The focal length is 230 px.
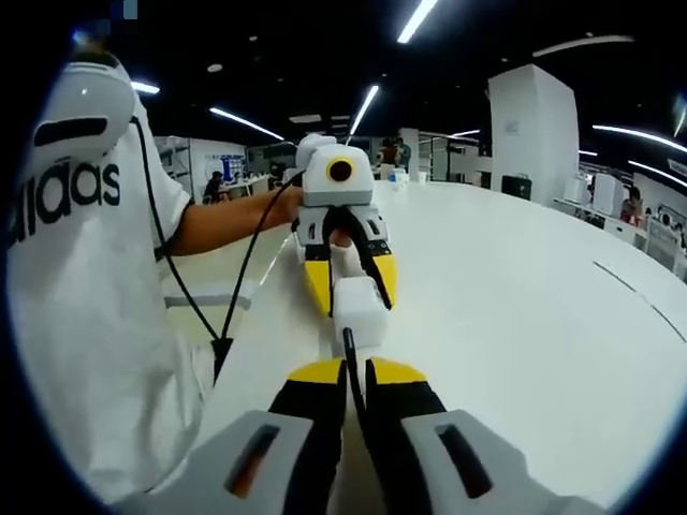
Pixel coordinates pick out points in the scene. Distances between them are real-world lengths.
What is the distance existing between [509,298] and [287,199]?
0.317 m

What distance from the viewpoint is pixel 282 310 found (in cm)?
20.5

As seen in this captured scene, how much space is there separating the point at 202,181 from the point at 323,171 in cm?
588.9

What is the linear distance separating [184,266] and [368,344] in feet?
10.129

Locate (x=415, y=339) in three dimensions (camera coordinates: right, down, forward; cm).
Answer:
(4.7, 6.0, 16.5)

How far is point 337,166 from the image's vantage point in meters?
0.211

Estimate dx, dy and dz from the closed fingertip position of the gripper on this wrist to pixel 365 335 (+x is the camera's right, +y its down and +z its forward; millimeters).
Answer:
(-4, -3, 29)

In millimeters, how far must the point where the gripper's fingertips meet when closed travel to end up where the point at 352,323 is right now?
31

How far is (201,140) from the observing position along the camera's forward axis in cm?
403.0

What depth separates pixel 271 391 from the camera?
12.1 centimetres

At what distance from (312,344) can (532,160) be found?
10.522 feet

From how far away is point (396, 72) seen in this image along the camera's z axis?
2835 millimetres

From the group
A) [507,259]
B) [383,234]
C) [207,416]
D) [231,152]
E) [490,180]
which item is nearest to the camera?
[207,416]

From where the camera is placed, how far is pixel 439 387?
121mm

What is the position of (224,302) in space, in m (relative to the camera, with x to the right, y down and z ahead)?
(-0.253, 0.077, 0.383)

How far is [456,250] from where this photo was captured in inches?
13.10

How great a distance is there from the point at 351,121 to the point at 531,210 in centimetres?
619.7

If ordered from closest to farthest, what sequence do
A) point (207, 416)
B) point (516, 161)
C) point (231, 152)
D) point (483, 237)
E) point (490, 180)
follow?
1. point (207, 416)
2. point (483, 237)
3. point (516, 161)
4. point (490, 180)
5. point (231, 152)

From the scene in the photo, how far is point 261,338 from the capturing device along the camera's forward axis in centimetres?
16.8

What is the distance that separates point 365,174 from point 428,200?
2.150 feet

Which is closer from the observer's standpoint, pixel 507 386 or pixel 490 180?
pixel 507 386

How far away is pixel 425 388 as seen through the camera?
0.080 metres

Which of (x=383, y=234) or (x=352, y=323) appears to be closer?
(x=352, y=323)

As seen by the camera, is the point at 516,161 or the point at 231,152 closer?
the point at 516,161

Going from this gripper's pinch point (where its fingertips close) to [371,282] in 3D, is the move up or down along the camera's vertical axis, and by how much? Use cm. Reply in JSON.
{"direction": "up", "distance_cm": 3.9}

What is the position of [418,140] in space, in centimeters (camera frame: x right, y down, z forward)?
(185.4, -363.9, 585.2)

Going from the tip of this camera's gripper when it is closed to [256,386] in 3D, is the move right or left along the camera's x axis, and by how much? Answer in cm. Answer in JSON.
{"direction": "left", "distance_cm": 7.7}
